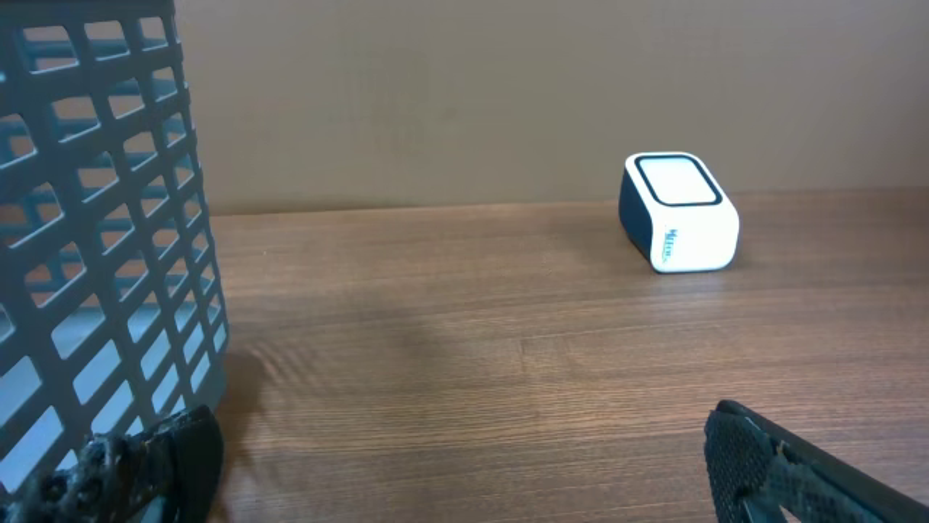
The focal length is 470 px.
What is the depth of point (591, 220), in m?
0.59
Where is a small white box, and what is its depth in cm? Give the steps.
Location: (678, 217)
Edge pixels: (619, 212), (736, 212)
Size in the image = 736 - 619 = 117 px
Physical size ≈ 12.1 cm
Depth = focal length × physical size / size in the image = 470 × 12.1 / 117 = 48.6 cm
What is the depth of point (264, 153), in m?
0.59
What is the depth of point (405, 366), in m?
0.36
